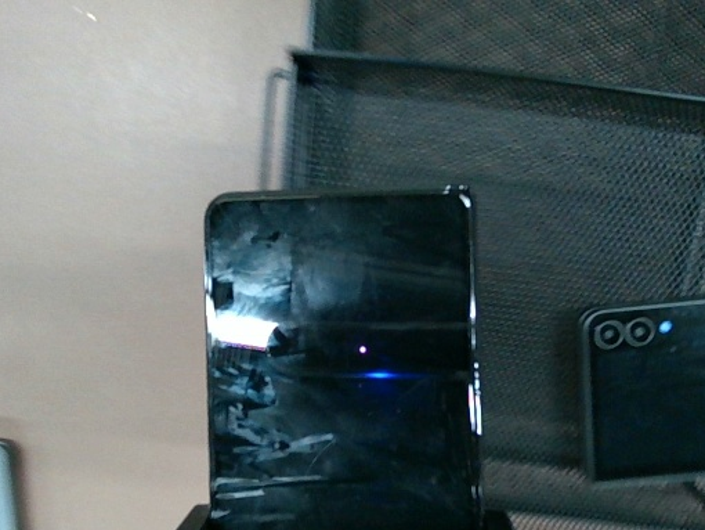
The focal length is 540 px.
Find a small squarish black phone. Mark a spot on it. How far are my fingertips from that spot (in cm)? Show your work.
Where the fingertips would meet: at (355, 529), depth ≈ 16.4 cm
Small squarish black phone: at (666, 390), depth ≈ 23.7 cm
Ahead = object depth - fingertip depth = 23.7 - 16.4 = 7.3 cm
Right of the fingertips ≈ 13.4 cm
Down from the fingertips ≈ -3.5 cm
Total distance = √(ahead² + right² + down²) = √(7.3² + 13.4² + (-3.5)²) = 15.7 cm
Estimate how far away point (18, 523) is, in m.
0.416
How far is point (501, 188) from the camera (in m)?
0.353
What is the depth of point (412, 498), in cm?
13.9
